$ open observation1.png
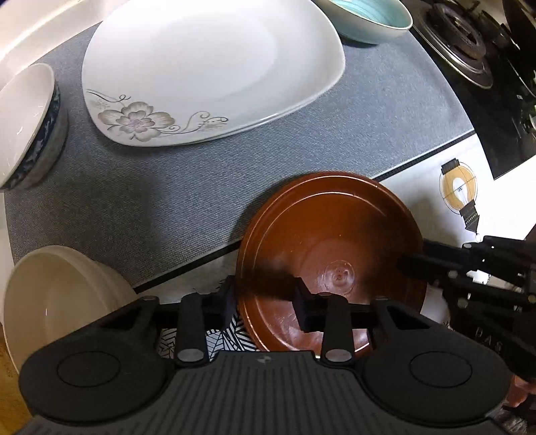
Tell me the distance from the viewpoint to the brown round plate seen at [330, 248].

17.4 cm

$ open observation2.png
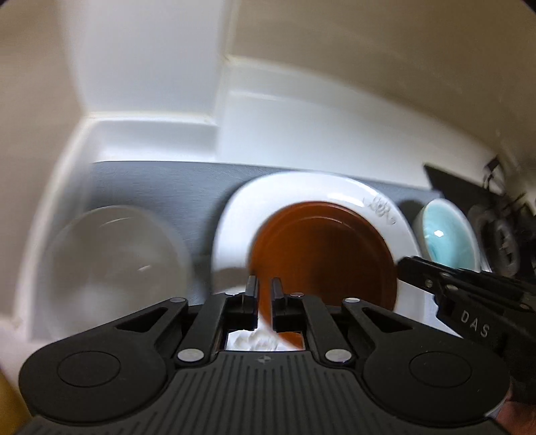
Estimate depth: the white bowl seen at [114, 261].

18.0 cm

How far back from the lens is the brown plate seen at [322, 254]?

23.9 cm

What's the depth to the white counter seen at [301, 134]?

33.5 cm

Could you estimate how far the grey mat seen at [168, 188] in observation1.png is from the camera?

17.4 cm

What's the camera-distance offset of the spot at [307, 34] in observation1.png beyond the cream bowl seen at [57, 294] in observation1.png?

3.8 cm

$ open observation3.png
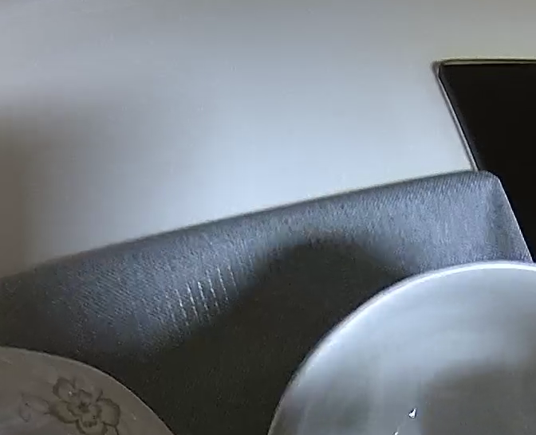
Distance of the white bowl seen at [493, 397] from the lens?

16.3 cm

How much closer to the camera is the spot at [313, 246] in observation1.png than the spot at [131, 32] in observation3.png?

8.6 cm

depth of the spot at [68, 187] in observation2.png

17.6 cm

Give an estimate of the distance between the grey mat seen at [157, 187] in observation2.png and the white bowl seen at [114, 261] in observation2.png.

9.2 cm

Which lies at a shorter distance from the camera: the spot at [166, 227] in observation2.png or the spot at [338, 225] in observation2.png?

the spot at [166, 227] in observation2.png

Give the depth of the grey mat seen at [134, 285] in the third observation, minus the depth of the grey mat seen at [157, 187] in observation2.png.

-3.7 cm

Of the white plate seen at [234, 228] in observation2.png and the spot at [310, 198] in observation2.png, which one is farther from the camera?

the spot at [310, 198] in observation2.png

